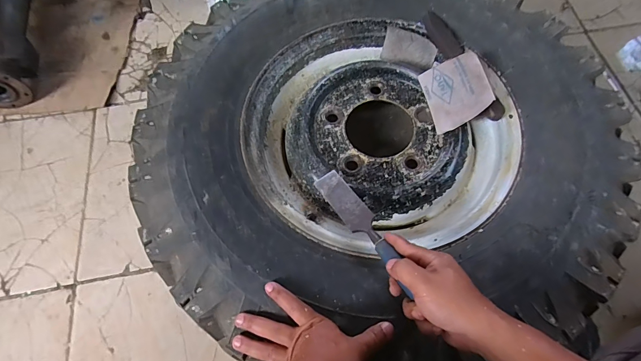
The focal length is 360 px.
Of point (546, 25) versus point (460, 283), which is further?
point (546, 25)

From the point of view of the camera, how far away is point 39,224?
2.385 ft

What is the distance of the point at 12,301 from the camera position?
66.8 cm

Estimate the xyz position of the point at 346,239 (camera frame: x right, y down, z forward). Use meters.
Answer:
(0.038, 0.084, 0.503)

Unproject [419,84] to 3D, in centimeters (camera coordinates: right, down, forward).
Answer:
(17.3, -16.8, 61.9)

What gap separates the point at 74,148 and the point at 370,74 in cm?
65.3

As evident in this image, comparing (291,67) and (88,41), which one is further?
(88,41)

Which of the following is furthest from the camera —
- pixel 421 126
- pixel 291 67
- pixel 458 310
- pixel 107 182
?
pixel 107 182

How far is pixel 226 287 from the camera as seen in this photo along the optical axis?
45.4cm

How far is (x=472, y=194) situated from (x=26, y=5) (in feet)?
3.65

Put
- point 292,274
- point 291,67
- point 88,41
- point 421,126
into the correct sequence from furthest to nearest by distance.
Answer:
1. point 88,41
2. point 291,67
3. point 421,126
4. point 292,274

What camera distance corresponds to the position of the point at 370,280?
1.462 ft

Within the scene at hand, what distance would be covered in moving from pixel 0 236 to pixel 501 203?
905 mm

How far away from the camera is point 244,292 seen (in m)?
0.45

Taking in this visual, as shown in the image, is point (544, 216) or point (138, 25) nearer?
point (544, 216)

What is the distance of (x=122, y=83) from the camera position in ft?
2.88

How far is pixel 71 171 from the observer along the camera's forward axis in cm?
77.8

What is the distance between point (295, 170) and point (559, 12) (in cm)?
85.9

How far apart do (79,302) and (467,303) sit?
65.9 centimetres

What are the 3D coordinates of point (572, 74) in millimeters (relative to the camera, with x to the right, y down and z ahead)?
(409, -171, 563)

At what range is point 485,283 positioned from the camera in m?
0.44

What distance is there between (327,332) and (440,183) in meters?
0.29

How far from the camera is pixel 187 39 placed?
649mm
